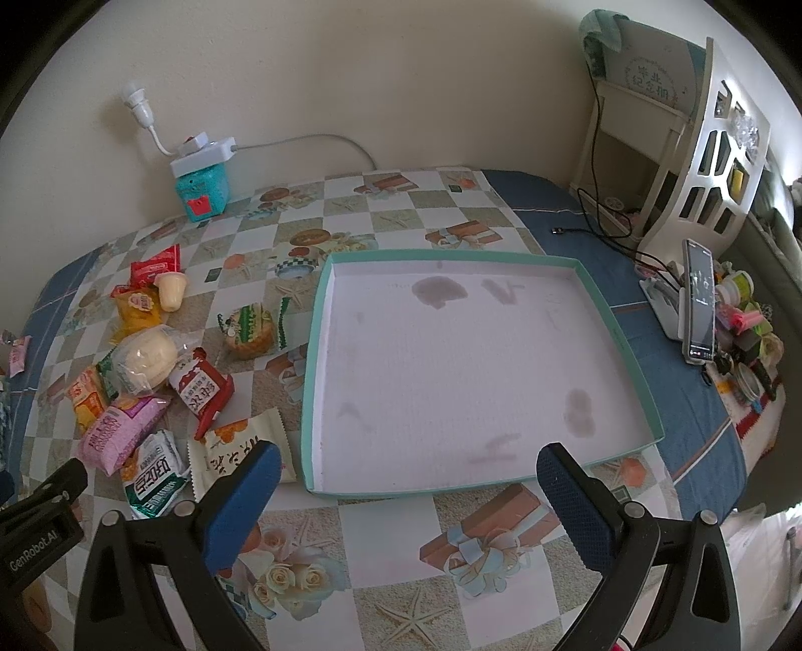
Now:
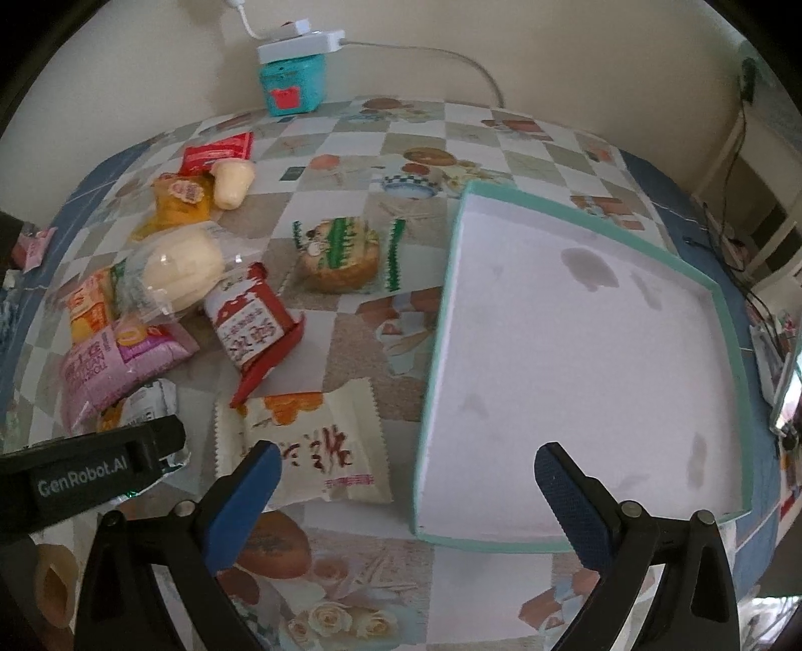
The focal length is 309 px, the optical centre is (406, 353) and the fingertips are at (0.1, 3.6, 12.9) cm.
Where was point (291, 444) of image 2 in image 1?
[233, 453]
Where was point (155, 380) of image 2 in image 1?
[156, 429]
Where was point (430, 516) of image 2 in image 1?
[328, 485]
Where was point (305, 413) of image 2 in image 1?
[238, 433]
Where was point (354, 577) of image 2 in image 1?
[290, 541]
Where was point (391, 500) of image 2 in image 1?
[295, 478]
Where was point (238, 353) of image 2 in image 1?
[195, 405]
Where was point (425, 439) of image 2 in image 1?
[312, 436]
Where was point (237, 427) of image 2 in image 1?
[202, 452]
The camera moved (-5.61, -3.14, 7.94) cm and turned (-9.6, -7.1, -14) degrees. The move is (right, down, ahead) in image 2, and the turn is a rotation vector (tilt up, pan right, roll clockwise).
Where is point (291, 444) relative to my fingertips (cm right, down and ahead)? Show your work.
Same point in image 1: (233, 453)
Lens distortion: large, but it mostly cancels out here
Without the rotation = (233, 453) rotated by (9.6, 7.1, 14) degrees = (273, 359)
Disparity in y = 359 - 444 = -85 px
Pixels from centre = 359 - 353 = 6 px
Depth = (focal length * move down - pixels from centre * move ahead) / disparity = (309 * (-3.14) - 6 * 7.94) / (-85) = (-970.26 - 47.64) / (-85) = -1017.9 / (-85) = 12.0 cm
Right of the camera ≈ -4.8 cm
Down from the camera ≈ 3.8 cm
From the fingertips = (right, down, depth) - fingertips = (-4.8, 3.8, 12.0) - (0.1, 3.6, 12.9) = (-4.9, 0.2, -0.9) cm
Would the fingertips close on that exact spot? maybe
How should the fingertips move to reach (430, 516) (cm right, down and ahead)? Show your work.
Same point in image 1: (328, 485)
Lens distortion: large, but it mostly cancels out here
Without the rotation = (328, 485) rotated by (9.6, 7.1, 14) degrees = (349, 409)
Disparity in y = 409 - 516 = -107 px
Pixels from centre = 409 - 353 = 56 px
Depth = (focal length * move down - pixels from centre * move ahead) / disparity = (309 * (-3.14) - 56 * 7.94) / (-107) = (-970.26 - 444.64) / (-107) = -1414.9 / (-107) = 13.2 cm
Right of the camera ≈ 1.1 cm
Down from the camera ≈ 7.7 cm
From the fingertips = (right, down, depth) - fingertips = (1.1, 7.7, 13.2) - (0.1, 3.6, 12.9) = (1.0, 4.1, 0.3) cm
Would the fingertips close on that exact spot? no
